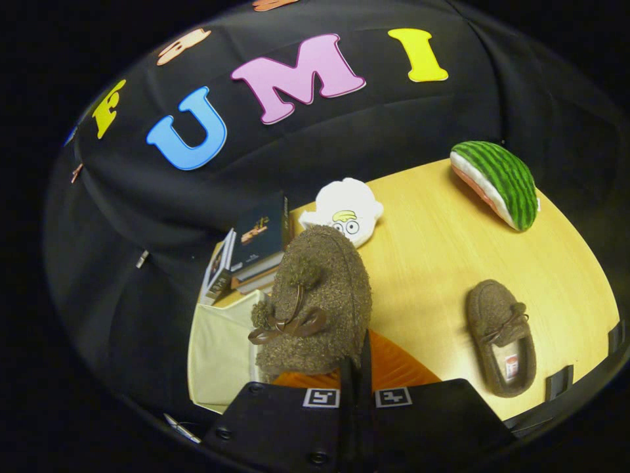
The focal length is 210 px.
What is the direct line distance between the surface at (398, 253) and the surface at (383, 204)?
~0.187 m
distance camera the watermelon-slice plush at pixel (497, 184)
~0.289 m
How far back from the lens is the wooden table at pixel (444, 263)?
~0.354 m
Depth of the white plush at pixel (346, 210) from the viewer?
~0.451 m
